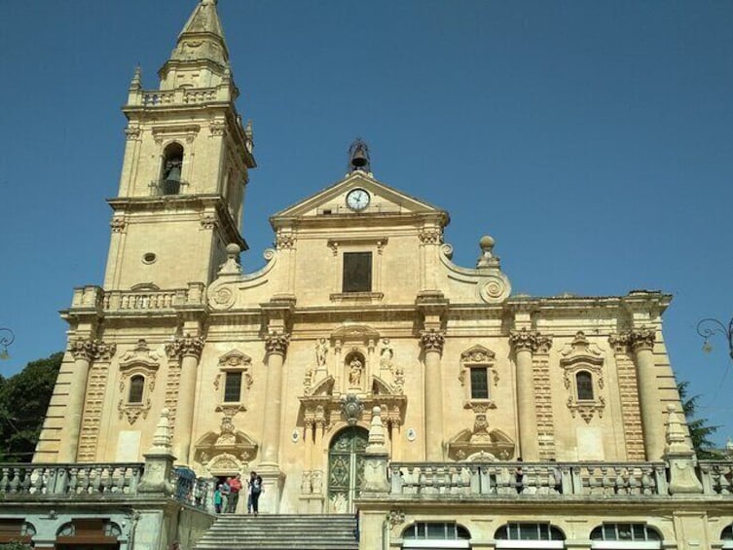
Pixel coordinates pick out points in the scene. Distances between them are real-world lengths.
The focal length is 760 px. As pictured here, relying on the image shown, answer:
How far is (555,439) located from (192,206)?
17.2 meters

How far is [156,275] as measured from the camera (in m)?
31.1

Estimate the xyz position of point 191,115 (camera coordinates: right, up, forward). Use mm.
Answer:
(-7715, 7030, 33732)

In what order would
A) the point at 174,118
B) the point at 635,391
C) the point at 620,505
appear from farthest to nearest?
the point at 174,118 > the point at 635,391 > the point at 620,505

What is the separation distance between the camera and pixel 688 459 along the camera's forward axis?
1623 cm

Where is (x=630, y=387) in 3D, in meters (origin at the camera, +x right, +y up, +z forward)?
(9.04, -3.87, 26.12)

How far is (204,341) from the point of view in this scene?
28.6 meters

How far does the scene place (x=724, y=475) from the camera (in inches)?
632

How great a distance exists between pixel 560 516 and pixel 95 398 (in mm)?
18644

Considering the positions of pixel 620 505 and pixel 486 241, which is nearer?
pixel 620 505

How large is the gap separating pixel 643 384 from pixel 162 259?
19091 millimetres

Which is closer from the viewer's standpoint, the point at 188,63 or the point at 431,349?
the point at 431,349

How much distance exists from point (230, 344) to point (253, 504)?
766 cm

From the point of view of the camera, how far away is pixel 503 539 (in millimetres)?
15887

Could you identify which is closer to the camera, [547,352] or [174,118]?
[547,352]

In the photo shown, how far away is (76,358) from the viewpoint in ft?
93.6

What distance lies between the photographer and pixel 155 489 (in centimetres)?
1741

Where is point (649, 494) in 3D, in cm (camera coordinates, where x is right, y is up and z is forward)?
(594, -459, 1596)

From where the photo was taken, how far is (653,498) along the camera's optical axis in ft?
51.6

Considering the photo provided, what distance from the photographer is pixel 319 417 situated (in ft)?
87.3

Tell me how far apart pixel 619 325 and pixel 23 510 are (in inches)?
774

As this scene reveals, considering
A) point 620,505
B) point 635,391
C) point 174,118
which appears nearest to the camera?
point 620,505

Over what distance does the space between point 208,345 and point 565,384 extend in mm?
13021
